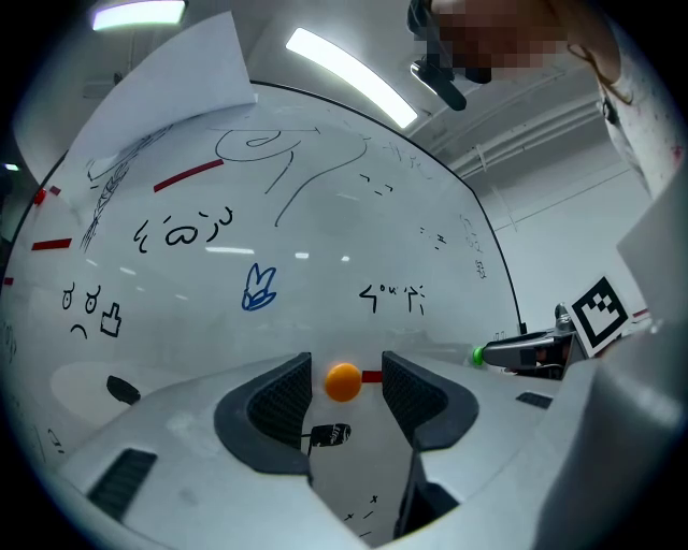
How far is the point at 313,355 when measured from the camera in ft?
0.380

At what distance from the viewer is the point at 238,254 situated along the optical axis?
0.381ft

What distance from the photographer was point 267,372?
0.077 metres

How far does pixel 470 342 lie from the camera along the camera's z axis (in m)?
0.201

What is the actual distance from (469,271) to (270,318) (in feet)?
1.083

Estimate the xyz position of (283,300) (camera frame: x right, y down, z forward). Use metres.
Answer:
(-0.049, 0.020, 0.120)

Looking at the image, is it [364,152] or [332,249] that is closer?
[332,249]

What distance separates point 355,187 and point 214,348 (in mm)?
229

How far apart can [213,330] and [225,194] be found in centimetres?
12.3

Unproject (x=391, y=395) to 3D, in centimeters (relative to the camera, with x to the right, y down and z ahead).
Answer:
(3.2, 8.6, 9.7)

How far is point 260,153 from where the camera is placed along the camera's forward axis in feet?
0.521

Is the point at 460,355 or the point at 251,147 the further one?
the point at 460,355

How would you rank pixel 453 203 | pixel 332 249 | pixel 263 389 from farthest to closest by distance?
pixel 453 203
pixel 332 249
pixel 263 389

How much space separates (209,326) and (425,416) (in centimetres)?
14.4

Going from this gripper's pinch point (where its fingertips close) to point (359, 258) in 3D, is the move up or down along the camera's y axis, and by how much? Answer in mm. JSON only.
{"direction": "up", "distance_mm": 70}

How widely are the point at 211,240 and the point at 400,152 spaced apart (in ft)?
1.401

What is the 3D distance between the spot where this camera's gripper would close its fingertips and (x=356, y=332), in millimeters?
27

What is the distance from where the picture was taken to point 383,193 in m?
0.224

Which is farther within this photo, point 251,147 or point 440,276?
point 440,276

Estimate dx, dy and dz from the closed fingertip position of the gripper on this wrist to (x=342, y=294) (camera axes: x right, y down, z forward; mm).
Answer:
(-11, -35, 33)

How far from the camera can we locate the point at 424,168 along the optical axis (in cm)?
35.8

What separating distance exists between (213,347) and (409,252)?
0.221m

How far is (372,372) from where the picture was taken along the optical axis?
0.129 meters

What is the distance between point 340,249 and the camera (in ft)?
0.519

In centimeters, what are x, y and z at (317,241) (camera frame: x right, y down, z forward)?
(-2.7, -3.2, 15.1)

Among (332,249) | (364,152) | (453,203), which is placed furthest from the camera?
(453,203)

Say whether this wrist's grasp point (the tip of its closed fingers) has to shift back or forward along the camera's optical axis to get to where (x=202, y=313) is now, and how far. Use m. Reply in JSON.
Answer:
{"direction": "back", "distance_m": 0.018}
